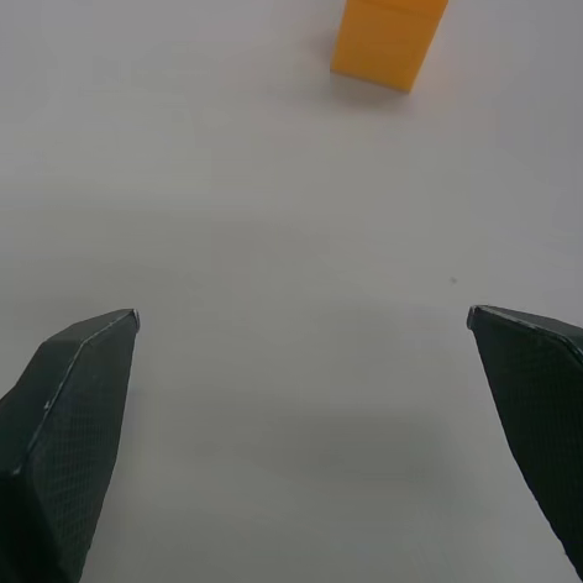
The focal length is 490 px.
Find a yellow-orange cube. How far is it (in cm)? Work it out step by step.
Pixel: (392, 33)
Endpoints: (342, 17), (431, 42)
Size in pixels = sqrt((431 - 342)**2 + (42 - 17)**2) = 92 px
Physical size ~ 2.9 cm
Distance = focal length * physical size / size in pixels = 490 * 2.9 / 92 = 15.4 cm
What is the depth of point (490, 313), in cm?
9.1
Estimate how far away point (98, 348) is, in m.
0.078
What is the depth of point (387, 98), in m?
0.158
